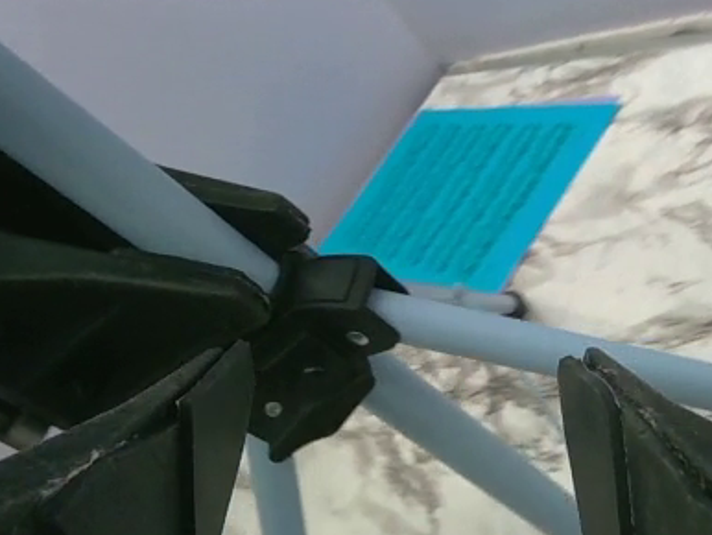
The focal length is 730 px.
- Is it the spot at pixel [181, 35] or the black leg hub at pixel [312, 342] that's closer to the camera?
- The black leg hub at pixel [312, 342] is closest.
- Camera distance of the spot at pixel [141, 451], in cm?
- Depth: 9.7 centimeters.
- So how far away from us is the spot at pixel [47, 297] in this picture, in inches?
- Estimated at 7.5 inches.
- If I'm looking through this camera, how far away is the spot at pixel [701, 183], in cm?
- Around 45.7 centimeters.
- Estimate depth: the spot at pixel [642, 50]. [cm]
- The spot at pixel [642, 50] sits about 59.5 centimeters away.
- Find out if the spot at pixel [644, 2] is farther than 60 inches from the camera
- No
